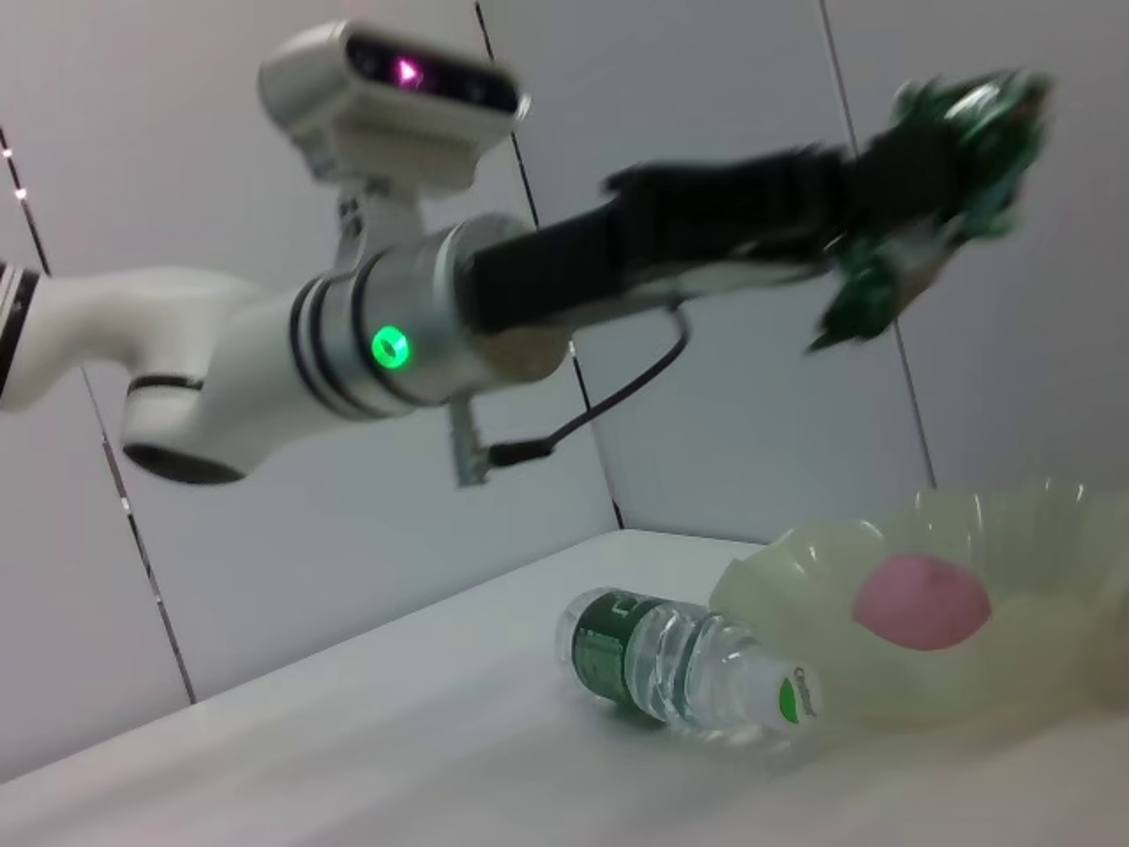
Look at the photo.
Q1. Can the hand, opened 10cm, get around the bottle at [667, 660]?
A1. Yes

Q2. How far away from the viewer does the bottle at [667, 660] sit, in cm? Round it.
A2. 51cm

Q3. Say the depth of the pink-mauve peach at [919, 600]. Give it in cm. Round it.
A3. 52cm

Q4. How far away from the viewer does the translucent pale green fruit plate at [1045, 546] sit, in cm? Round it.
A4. 56cm

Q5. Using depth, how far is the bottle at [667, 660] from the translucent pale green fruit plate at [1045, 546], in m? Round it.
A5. 0.22m

